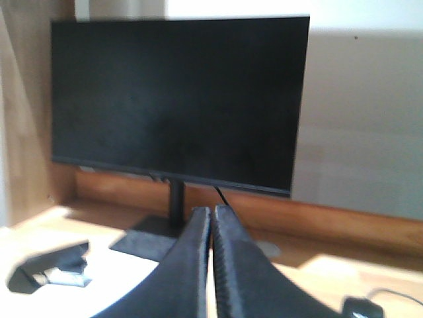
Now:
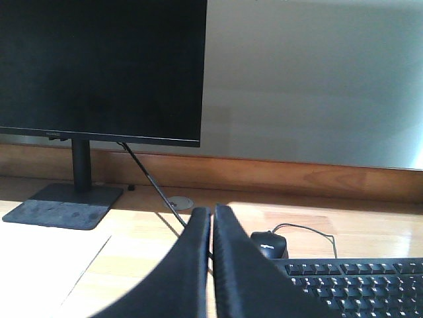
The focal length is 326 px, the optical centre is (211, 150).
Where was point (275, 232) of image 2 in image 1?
[371, 298]
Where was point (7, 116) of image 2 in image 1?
[120, 157]
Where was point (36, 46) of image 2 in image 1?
[147, 98]
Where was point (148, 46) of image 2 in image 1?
[244, 98]
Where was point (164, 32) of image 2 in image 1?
[259, 86]
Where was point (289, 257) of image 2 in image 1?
out of view
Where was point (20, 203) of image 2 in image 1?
[123, 232]
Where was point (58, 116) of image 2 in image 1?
[160, 159]
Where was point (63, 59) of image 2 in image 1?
[168, 109]
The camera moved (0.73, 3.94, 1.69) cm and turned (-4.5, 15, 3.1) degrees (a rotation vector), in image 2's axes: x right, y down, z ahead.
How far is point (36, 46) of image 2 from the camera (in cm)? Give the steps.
Match in image 1: (147, 98)
Lens distortion: small
Corrected for the turn = (147, 98) rotated by (4.5, -15, -3.1) degrees = (45, 71)
Shift in y = 71 - 46 = 25 px
Pixels from centre = 71 - 150 = -79 px
Depth = (focal length * move down - pixels from centre * move ahead) / shift = (326 * 3.94 - (-79) * 1.69) / 25 = (1284.44 - (-133.51)) / 25 = 1417.95 / 25 = 56.7 cm
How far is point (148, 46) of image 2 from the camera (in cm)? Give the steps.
Match in image 1: (244, 98)
Lens distortion: small
Corrected for the turn = (244, 98) rotated by (4.5, -15, -3.1) degrees = (154, 71)
Shift in y = 71 - 46 = 25 px
Pixels from centre = 71 - 150 = -79 px
Depth = (focal length * move down - pixels from centre * move ahead) / shift = (326 * 3.94 - (-79) * 1.69) / 25 = (1284.44 - (-133.51)) / 25 = 1417.95 / 25 = 56.7 cm
